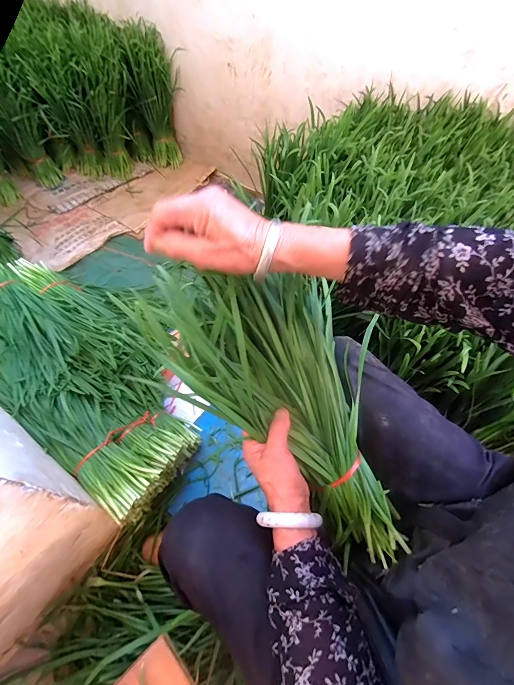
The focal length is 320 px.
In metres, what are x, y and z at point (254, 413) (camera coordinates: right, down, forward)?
(-0.003, 0.084, 0.383)

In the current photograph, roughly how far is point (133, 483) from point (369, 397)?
1.546 ft

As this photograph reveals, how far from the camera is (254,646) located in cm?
31.0

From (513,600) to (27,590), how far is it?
2.297ft

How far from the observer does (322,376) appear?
41.1 cm

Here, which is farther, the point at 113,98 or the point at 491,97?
the point at 113,98

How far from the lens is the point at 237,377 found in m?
0.378

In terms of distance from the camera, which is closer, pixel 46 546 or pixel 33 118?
pixel 46 546

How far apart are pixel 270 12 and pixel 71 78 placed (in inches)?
29.88

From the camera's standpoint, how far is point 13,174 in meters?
1.558

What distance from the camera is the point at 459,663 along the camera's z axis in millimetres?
206

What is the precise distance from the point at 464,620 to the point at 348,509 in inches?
7.52

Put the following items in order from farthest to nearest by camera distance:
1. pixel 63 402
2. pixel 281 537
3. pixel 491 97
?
pixel 491 97 > pixel 63 402 > pixel 281 537

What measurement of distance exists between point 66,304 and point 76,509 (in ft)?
1.771

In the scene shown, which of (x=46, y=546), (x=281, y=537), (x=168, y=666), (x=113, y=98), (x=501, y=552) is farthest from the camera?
(x=113, y=98)

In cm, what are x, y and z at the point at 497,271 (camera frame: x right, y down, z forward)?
(19.0, -5.6, 25.5)

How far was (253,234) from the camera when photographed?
0.932 feet

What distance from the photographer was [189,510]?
38.2cm

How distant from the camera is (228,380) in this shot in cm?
36.5

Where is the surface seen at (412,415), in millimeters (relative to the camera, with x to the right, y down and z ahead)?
(210, 98, 437)

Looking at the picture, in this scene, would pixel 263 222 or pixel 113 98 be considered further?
pixel 113 98

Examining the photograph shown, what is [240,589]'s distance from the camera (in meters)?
0.324

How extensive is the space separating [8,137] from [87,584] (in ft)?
5.412
